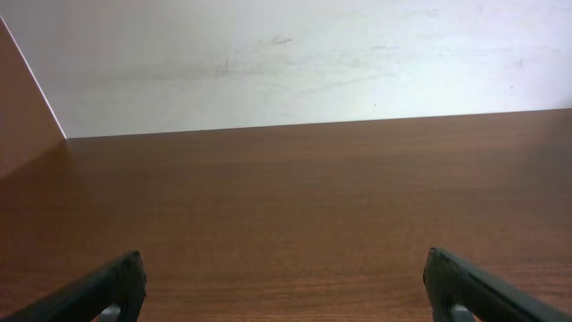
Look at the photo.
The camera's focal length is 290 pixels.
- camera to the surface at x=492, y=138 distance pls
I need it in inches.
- about 20.1 inches
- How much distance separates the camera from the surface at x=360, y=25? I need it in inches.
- about 20.9 inches
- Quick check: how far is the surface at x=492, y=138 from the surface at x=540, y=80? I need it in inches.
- about 7.3 inches
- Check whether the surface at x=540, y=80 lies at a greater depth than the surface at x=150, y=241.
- yes
